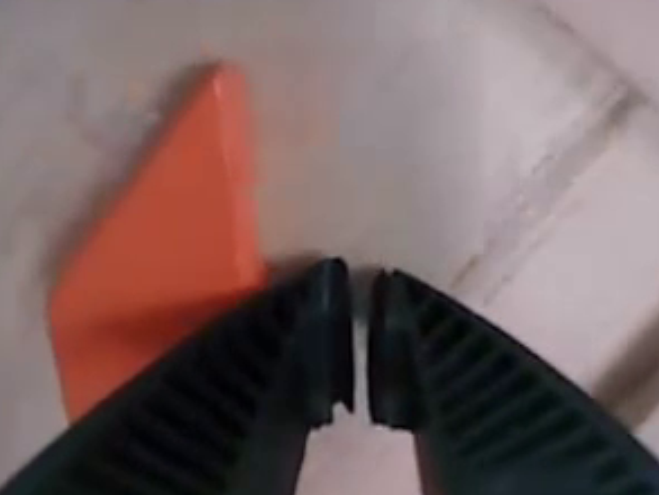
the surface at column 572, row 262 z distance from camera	123mm
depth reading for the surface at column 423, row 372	107mm
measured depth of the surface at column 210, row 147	120mm
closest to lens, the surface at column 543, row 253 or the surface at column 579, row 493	The surface at column 579, row 493
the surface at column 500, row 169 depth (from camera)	120mm
